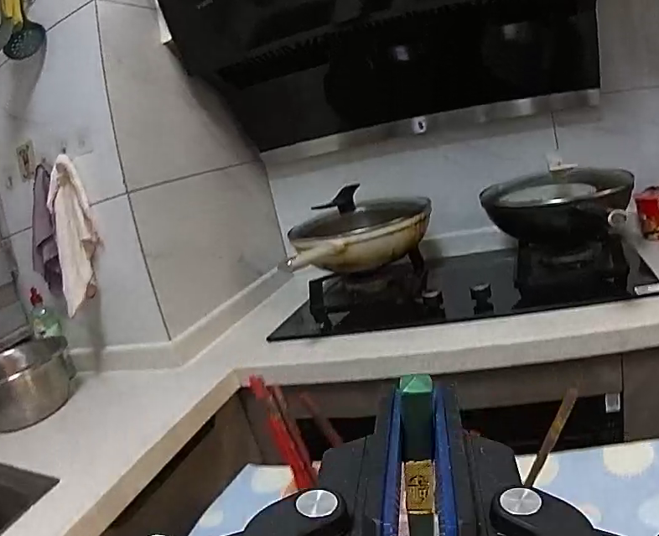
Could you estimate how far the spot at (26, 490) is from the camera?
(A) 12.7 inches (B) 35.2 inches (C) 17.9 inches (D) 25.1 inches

(D) 25.1 inches

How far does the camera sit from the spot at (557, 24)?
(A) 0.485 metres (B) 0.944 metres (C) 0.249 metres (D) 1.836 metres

(B) 0.944 metres

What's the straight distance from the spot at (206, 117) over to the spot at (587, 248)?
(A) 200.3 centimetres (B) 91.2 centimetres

(B) 91.2 centimetres

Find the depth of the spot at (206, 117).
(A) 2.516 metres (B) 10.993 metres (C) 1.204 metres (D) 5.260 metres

(C) 1.204 metres

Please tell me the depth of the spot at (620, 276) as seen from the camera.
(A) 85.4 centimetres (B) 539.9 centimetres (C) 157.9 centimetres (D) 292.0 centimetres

(A) 85.4 centimetres

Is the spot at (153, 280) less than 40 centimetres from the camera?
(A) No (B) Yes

(A) No

